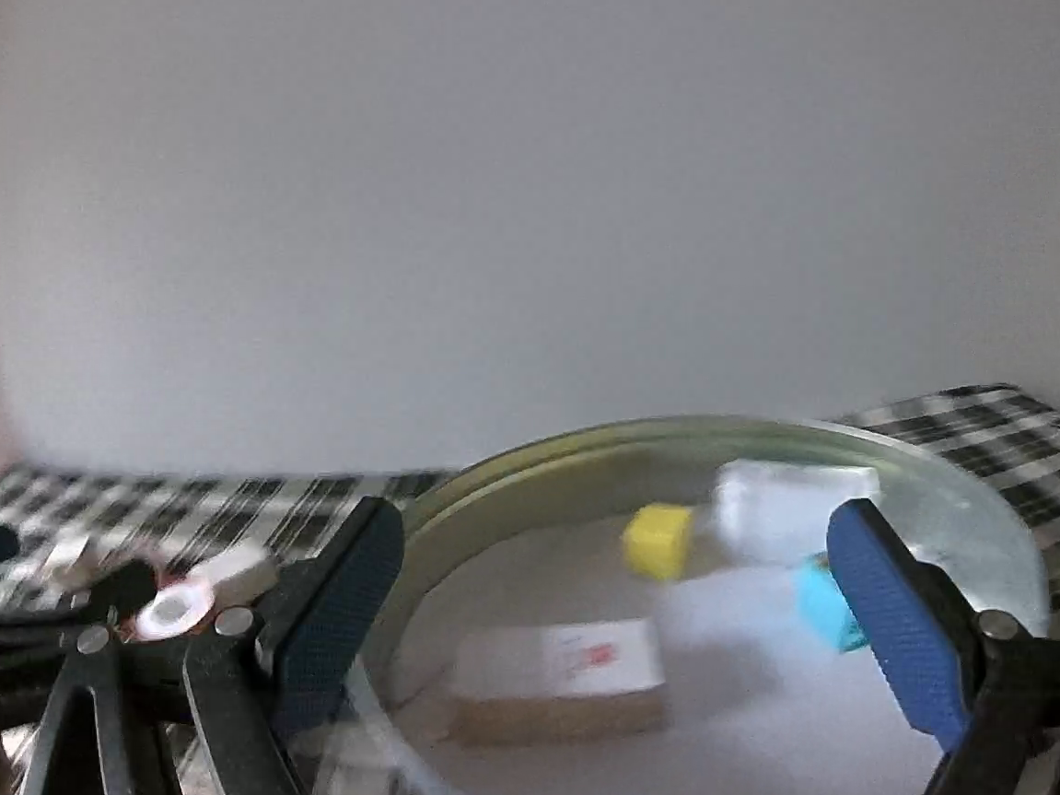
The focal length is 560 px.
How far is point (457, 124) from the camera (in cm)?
36.9
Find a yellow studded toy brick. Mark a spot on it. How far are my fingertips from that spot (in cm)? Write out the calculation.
Where the fingertips would meet: at (617, 500), depth: about 12.9 cm
Yellow studded toy brick: at (655, 540), depth: about 26.8 cm
Ahead = object depth - fingertip depth = 26.8 - 12.9 = 13.9 cm
Right of the fingertips: about 2.0 cm
Down from the fingertips: about 6.0 cm
Distance = sqrt(ahead^2 + right^2 + down^2) = sqrt(13.9^2 + 2.0^2 + 6.0^2) = 15.3 cm
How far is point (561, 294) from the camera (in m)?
0.41
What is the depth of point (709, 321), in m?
0.43
